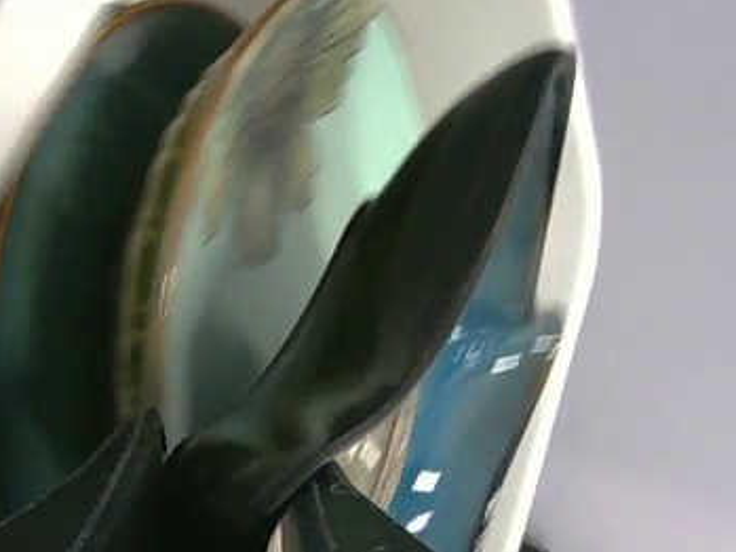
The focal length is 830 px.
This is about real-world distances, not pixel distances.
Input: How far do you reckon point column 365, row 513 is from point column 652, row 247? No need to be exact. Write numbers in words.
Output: four hundred forty millimetres
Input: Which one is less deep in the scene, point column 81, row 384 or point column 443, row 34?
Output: point column 81, row 384
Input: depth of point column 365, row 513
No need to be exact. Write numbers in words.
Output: ninety-seven millimetres
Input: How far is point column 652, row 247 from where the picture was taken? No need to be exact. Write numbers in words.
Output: five hundred three millimetres
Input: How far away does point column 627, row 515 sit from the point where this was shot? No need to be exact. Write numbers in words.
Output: eight hundred eighty-two millimetres
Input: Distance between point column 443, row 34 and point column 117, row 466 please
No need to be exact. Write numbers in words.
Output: two hundred thirty-three millimetres
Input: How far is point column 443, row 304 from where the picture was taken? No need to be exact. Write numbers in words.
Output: one hundred seventeen millimetres
